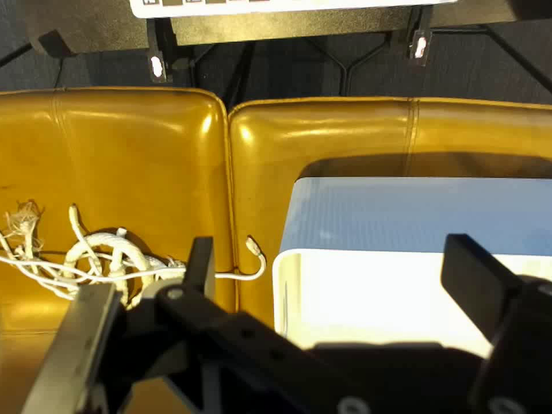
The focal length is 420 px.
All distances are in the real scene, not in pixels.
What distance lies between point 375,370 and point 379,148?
44.1 cm

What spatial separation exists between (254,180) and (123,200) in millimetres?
194

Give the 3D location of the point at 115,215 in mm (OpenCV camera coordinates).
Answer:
(-233, 13, 600)

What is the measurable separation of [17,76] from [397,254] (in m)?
1.235

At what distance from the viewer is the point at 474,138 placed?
0.497 meters

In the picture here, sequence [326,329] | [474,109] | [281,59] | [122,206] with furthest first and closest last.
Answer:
[281,59] > [326,329] > [122,206] > [474,109]

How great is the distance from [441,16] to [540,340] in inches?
19.34

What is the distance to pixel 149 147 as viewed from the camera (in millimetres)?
530

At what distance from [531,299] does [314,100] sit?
1.359 feet

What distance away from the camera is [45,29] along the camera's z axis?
0.525 metres

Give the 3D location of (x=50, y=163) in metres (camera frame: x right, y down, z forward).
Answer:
(-0.307, -0.059, 0.560)

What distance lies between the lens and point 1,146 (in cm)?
54.8

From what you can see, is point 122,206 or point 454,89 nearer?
point 122,206

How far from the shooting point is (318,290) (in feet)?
2.074

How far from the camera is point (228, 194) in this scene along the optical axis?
1.834ft

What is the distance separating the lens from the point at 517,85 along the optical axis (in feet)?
3.719

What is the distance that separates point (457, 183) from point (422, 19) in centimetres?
19.1

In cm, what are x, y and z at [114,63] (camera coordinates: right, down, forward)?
(-44.4, -39.4, 113.7)

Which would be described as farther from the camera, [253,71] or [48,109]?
[253,71]

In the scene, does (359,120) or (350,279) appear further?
(350,279)

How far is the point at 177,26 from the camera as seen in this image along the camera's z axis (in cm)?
51.1

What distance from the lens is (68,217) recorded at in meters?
0.608

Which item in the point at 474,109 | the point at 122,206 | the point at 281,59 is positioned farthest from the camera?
the point at 281,59
